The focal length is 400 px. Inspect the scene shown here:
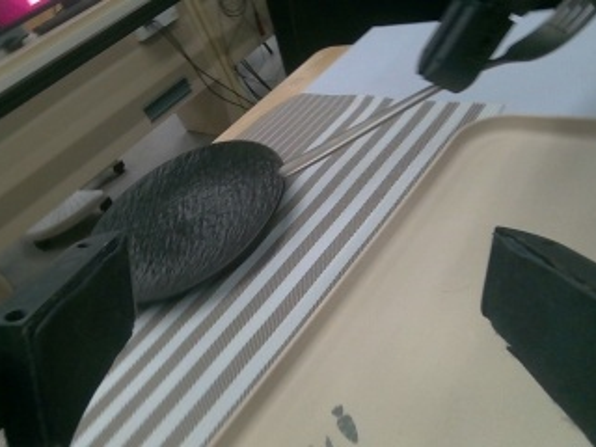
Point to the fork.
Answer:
[356, 131]

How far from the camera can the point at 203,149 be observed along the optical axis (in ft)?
1.410

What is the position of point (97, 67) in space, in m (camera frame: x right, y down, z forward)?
(-0.632, -0.492, 1.220)

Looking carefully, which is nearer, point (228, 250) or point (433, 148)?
point (228, 250)

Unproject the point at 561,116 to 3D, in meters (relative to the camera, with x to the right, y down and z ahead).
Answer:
(0.184, -0.075, 0.295)

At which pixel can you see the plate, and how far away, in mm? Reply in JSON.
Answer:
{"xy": [198, 215], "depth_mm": 371}

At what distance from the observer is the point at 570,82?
1.121 ft

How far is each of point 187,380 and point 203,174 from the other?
0.716 feet

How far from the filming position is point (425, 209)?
0.952ft

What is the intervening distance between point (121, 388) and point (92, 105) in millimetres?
1220

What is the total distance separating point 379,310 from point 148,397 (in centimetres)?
15.9

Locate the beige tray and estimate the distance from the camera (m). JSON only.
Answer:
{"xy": [431, 326], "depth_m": 0.227}

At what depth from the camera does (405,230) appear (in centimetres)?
28.3

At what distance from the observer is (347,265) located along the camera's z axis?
280 millimetres

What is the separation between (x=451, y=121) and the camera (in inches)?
14.06

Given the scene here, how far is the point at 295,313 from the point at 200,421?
86mm

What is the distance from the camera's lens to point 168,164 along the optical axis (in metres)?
0.433

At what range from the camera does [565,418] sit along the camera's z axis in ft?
0.588

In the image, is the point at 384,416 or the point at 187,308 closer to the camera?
the point at 384,416

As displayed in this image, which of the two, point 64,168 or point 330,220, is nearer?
point 330,220
